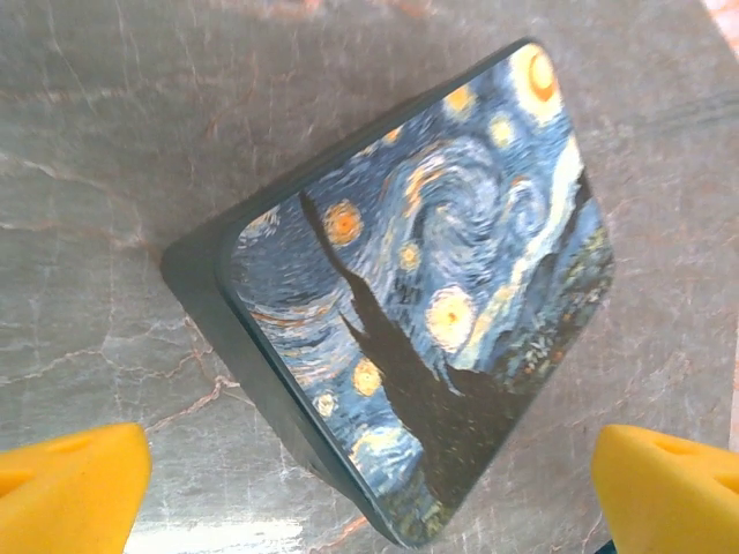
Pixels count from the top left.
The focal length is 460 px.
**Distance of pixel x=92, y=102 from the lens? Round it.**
0.16 metres

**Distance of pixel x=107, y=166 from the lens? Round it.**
0.16 metres

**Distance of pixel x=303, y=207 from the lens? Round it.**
0.13 metres

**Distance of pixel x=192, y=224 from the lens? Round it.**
0.18 metres

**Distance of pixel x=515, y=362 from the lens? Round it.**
0.18 metres

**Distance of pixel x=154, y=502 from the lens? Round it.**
0.17 metres

